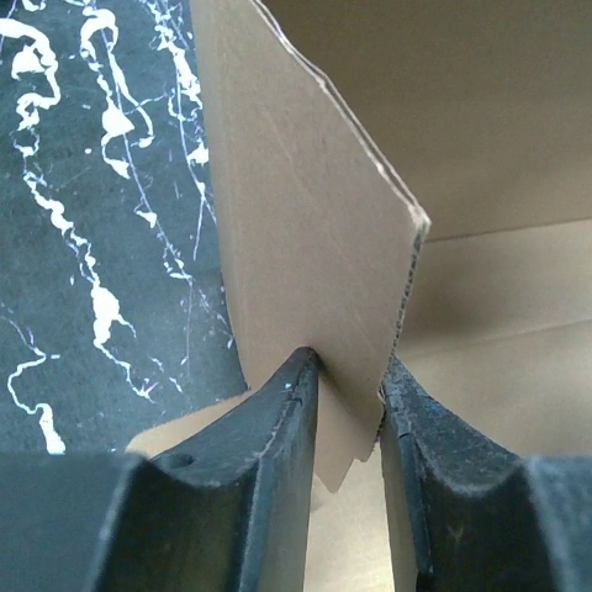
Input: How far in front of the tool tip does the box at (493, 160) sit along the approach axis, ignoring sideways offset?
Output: Roughly 11.1 centimetres.
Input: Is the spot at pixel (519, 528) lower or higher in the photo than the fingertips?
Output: In the photo, the spot at pixel (519, 528) appears lower than the fingertips.
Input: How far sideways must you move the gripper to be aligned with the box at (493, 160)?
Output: 6.2 centimetres right to line up with the box at (493, 160).
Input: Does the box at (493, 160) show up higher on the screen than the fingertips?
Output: Yes.
